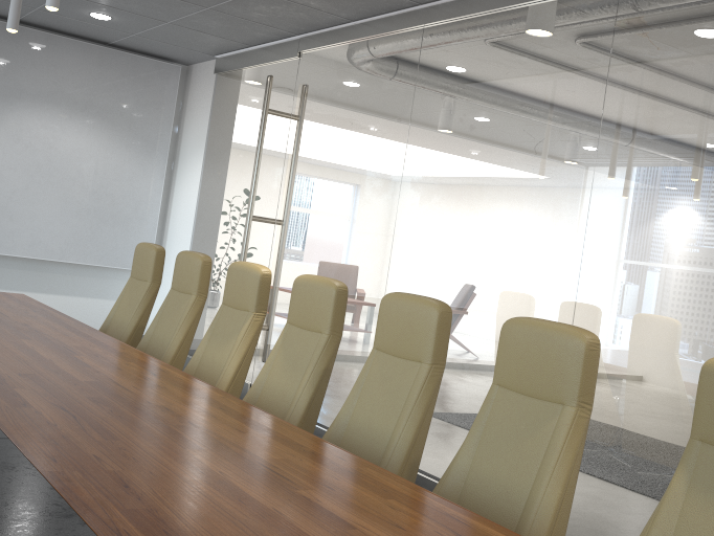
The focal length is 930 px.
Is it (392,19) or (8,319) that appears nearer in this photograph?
(8,319)

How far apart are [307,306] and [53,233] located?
22.3 ft

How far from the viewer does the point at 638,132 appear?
515 centimetres

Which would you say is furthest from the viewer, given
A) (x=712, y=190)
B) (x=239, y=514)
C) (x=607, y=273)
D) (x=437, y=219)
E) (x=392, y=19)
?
(x=392, y=19)

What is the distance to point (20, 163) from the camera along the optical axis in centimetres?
1025

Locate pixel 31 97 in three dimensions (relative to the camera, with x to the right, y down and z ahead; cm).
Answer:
(-352, -185, 1025)

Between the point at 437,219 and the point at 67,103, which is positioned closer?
the point at 437,219

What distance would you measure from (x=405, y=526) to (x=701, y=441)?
94cm

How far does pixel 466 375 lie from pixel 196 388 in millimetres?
2726

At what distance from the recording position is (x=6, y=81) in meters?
10.1

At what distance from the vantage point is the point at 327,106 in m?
8.22

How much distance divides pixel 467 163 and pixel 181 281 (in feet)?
6.93

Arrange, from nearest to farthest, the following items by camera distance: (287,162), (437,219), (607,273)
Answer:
1. (607,273)
2. (437,219)
3. (287,162)

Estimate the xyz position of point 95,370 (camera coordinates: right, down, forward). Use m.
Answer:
(-1.09, 0.43, 3.98)

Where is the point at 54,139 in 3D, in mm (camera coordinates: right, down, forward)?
(-3327, -1418, 10413)

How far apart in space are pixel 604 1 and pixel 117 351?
344 centimetres

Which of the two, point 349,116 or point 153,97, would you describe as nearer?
point 349,116

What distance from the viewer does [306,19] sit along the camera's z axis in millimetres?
8100

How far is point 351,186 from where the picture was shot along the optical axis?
7720 mm

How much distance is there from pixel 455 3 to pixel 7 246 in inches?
235

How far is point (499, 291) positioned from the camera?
5997 millimetres

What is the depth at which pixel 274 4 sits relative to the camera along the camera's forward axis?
25.5ft

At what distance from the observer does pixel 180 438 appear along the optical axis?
115 inches
